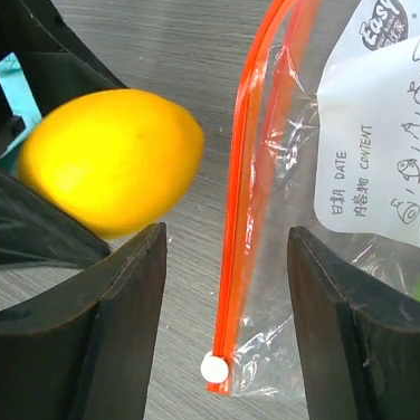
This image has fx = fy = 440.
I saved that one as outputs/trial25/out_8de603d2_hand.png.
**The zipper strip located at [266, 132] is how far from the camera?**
195 mm

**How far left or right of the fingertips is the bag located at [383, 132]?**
Right 66 mm

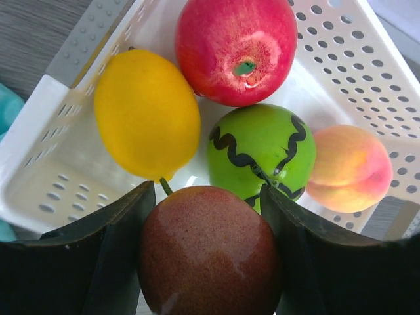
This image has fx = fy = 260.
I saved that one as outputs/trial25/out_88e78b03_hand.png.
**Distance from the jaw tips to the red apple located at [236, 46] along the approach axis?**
56 mm

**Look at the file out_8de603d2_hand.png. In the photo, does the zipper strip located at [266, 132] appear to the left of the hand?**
No

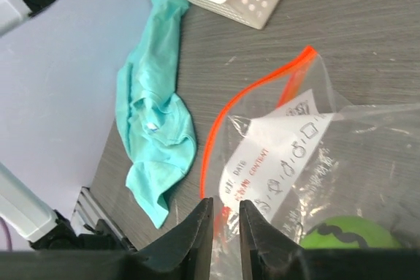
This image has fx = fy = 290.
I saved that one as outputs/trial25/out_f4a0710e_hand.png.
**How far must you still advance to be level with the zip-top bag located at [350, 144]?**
123 mm

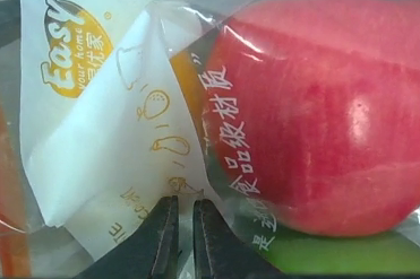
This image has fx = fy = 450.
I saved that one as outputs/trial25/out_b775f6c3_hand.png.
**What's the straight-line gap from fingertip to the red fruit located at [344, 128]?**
60 mm

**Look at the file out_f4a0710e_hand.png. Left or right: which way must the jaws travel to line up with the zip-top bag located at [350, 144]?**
Right

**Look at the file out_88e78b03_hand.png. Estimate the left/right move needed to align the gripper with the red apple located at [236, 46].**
Right 17 mm

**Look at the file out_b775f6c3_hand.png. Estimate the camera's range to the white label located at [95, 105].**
122 mm

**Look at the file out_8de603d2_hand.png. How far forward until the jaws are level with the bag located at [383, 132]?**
52 mm

